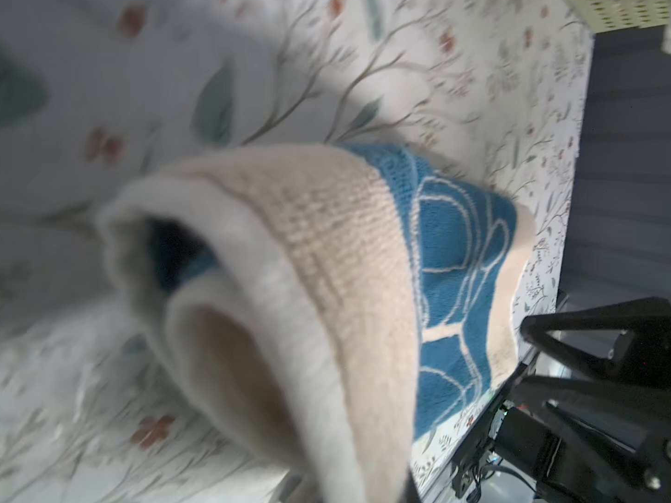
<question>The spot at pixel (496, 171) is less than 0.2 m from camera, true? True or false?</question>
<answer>False.</answer>
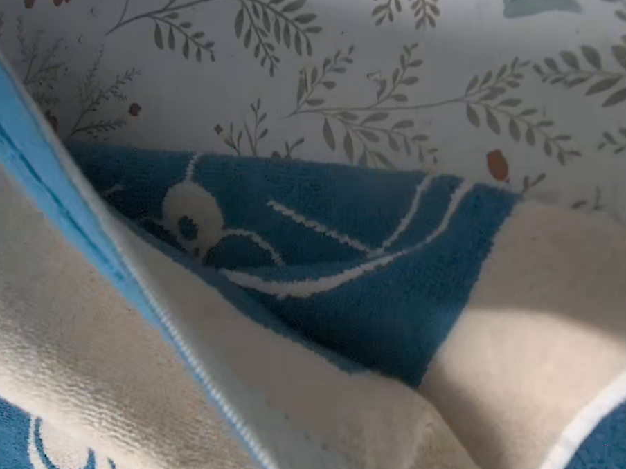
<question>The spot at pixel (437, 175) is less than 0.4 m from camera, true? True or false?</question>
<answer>True.</answer>
